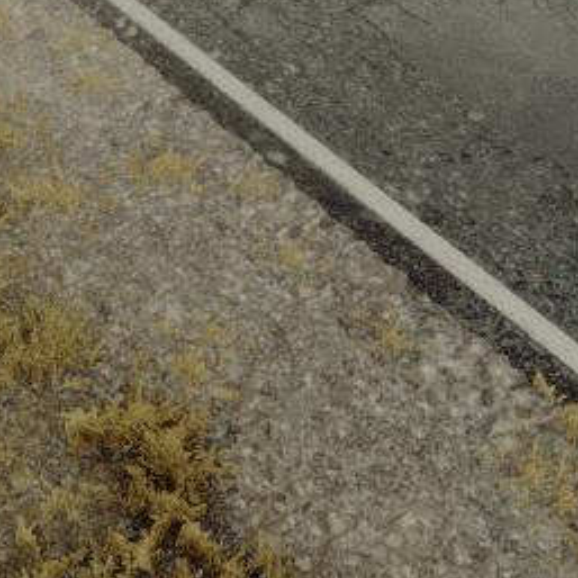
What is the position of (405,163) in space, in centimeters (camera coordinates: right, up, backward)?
(75, 85, -509)

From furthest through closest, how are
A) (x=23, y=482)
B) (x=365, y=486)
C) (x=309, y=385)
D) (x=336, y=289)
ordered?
(x=336, y=289)
(x=309, y=385)
(x=365, y=486)
(x=23, y=482)

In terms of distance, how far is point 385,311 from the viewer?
4.48 m

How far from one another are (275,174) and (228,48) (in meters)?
1.25

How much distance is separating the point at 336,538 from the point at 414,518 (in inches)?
17.1

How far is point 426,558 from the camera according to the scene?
3624mm

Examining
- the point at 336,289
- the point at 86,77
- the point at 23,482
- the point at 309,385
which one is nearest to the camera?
the point at 23,482

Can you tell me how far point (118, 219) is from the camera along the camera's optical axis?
4447 millimetres

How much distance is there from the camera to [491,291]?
4579 millimetres

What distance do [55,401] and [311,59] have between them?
3.33 m

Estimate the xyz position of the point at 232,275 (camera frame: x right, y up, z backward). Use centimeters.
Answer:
(-37, 8, -439)

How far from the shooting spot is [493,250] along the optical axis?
4.77 m

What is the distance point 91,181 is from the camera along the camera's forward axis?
459 centimetres

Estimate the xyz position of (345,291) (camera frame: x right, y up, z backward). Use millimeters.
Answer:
(308, -16, -4499)

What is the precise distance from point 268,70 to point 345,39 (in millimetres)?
766

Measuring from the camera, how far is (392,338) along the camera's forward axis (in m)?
4.31

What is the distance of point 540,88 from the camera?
5.84m

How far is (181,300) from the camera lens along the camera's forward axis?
4.19 meters

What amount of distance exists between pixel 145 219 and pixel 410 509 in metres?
2.29

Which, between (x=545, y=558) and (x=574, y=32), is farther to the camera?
(x=574, y=32)

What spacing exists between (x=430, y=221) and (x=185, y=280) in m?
1.64

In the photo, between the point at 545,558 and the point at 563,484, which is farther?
the point at 563,484

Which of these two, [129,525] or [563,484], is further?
[563,484]
